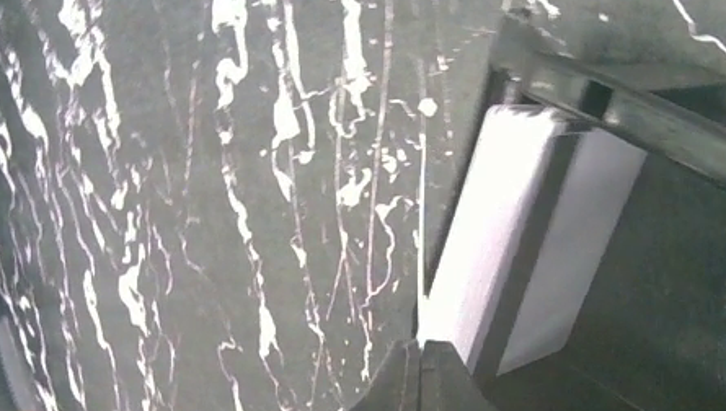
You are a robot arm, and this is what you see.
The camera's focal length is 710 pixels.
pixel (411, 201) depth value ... 0.283 metres.
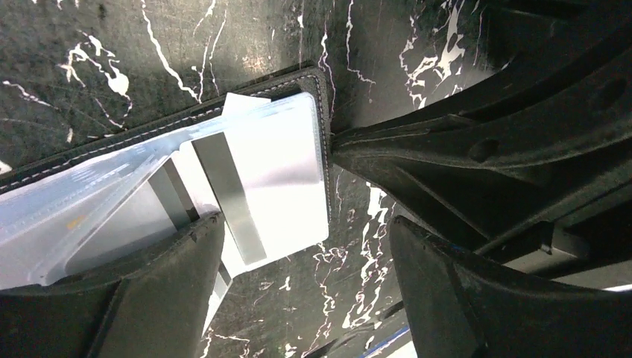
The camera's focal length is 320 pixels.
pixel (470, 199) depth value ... 0.128 metres.
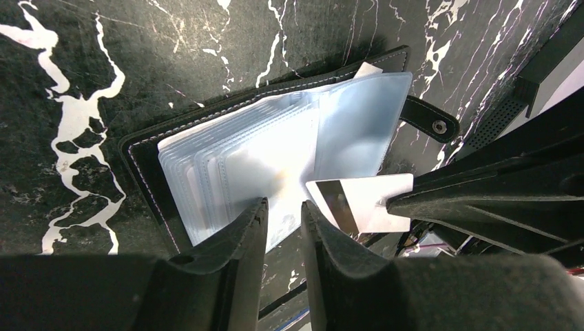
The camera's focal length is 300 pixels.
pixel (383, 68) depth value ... 0.173 metres.
